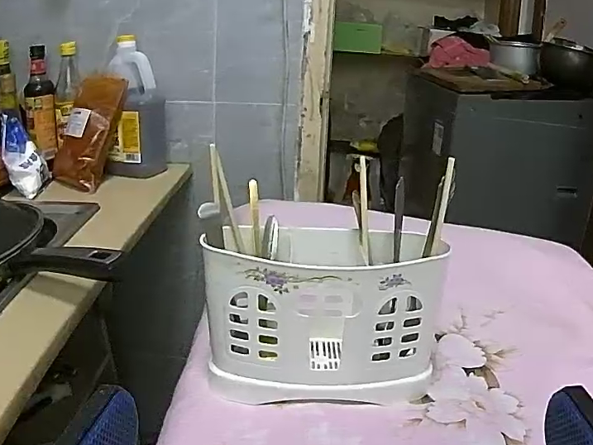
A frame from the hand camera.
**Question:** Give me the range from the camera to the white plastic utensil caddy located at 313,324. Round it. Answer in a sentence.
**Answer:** The distance between the lens and the white plastic utensil caddy located at 313,324 is 14 inches.

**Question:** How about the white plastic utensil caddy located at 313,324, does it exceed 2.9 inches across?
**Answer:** Yes

